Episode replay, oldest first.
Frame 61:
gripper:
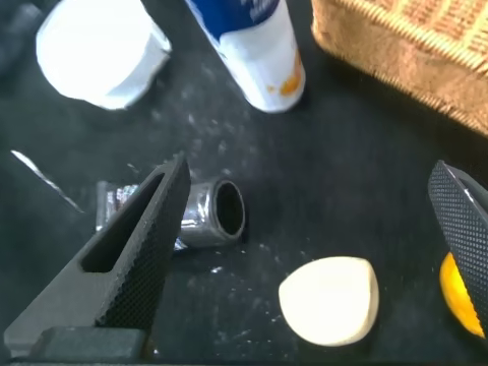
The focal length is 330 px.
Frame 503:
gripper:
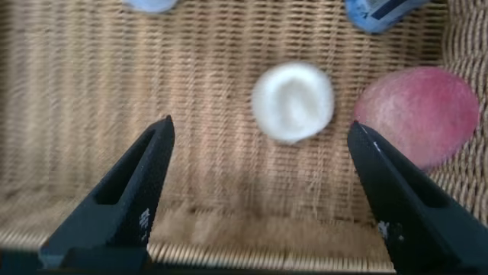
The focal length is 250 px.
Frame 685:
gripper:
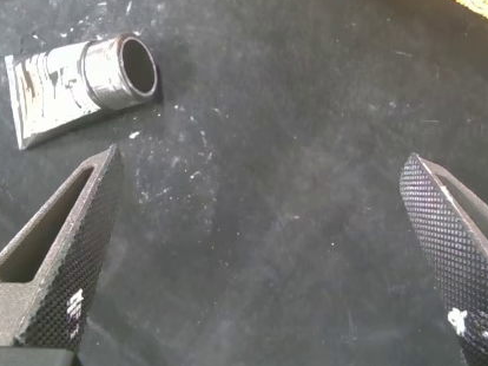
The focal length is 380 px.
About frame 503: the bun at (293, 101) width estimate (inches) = 2.2
